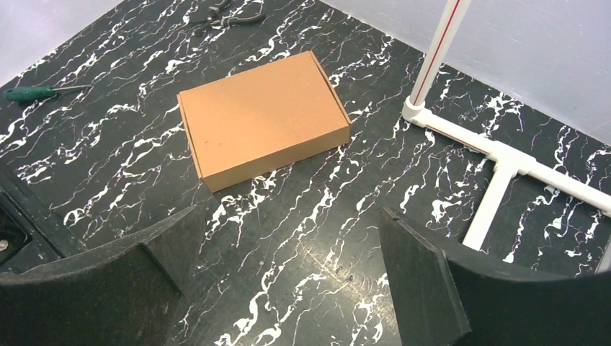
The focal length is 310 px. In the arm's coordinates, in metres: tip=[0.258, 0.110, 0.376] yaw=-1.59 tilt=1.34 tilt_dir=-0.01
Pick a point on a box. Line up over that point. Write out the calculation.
Box: at (266, 118)
Spot straight below the gripper: (308, 296)
Gap right in the image ≈ -0.066 m
Gap up in the image ≈ 0.277 m
Image right, in the arm's axes = (cos(yaw), sin(yaw)) = (cos(-1.59), sin(-1.59)) = (-0.019, -1.000)
Image up, in the arm's axes = (-sin(yaw), cos(yaw)) = (1.000, -0.019)
Move = gap right × image right + gap up × image up = -0.066 × (-0.019, -1.000) + 0.277 × (1.000, -0.019) = (0.278, 0.061) m
Goal = tip + move = (0.258, 0.110) + (0.278, 0.061) = (0.536, 0.171) m
Distance to move = √(0.278² + 0.061²) = 0.285 m
Lined up already (within 0.02 m)? 0.285 ≥ 0.02, so no
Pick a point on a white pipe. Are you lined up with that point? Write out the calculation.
White pipe: at (455, 14)
Spot straight below the gripper: (308, 296)
Gap right in the image ≈ 0.187 m
Gap up in the image ≈ 0.291 m
Image right, in the arm's axes = (cos(yaw), sin(yaw)) = (cos(-1.59), sin(-1.59)) = (-0.019, -1.000)
Image up, in the arm's axes = (-sin(yaw), cos(yaw)) = (1.000, -0.019)
Move = gap right × image right + gap up × image up = 0.187 × (-0.019, -1.000) + 0.291 × (1.000, -0.019) = (0.287, -0.193) m
Goal = tip + move = (0.258, 0.110) + (0.287, -0.193) = (0.545, -0.083) m
Distance to move = √(0.287² + (-0.193)²) = 0.346 m
Lined up (within 0.02 m)? 0.346 ≥ 0.02, so no
